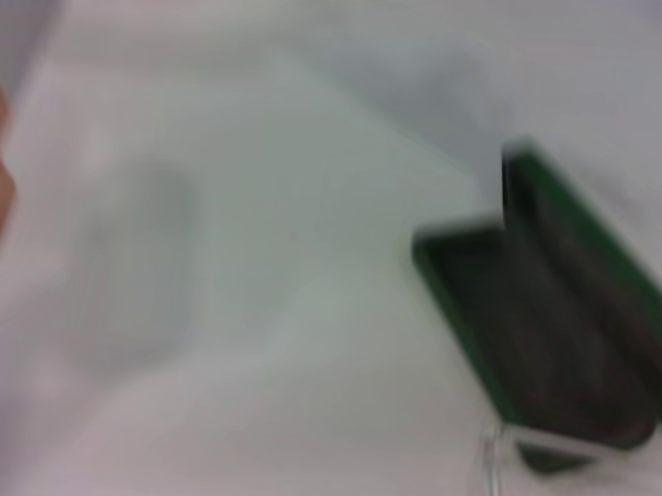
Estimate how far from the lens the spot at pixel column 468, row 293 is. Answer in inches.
15.0in.
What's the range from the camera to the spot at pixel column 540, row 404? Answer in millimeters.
336mm.
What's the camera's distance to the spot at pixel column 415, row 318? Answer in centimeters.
37.9cm.
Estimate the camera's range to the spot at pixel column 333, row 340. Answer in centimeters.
36.4cm.
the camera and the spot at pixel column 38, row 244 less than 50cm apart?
Yes.
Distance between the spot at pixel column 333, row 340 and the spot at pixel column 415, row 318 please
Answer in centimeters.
5.3cm.
